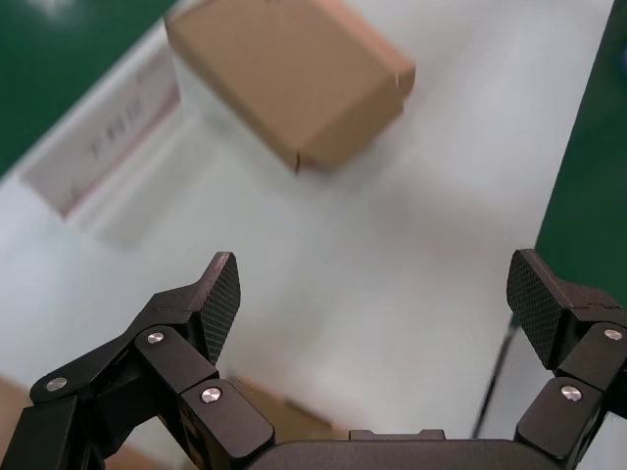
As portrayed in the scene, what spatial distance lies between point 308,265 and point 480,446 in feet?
1.422

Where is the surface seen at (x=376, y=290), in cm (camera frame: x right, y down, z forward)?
(7.5, 6.5, 50.0)

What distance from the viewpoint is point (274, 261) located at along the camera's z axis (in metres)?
0.500

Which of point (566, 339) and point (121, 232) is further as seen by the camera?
point (121, 232)

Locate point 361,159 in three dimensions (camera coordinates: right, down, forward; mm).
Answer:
(62, -99, 554)

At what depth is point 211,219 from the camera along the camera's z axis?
51.0cm

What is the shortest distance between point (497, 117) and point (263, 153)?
33.7 cm

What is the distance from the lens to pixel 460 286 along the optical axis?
1.677 ft

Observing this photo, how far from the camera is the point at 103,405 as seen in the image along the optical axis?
0.096 meters

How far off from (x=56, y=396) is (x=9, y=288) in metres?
0.459

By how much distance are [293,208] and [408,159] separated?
168 mm

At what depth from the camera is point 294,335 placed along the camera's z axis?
1.557ft

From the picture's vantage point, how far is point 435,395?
467 millimetres

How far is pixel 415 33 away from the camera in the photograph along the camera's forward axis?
0.631 metres

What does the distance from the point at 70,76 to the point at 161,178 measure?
187 millimetres

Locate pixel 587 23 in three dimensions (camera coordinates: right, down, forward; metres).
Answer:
(0.453, -0.352, 0.676)

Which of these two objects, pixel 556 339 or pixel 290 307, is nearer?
pixel 556 339

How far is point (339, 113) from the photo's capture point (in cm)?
44.1

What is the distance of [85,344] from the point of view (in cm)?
45.3

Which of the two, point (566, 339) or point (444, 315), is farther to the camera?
point (444, 315)
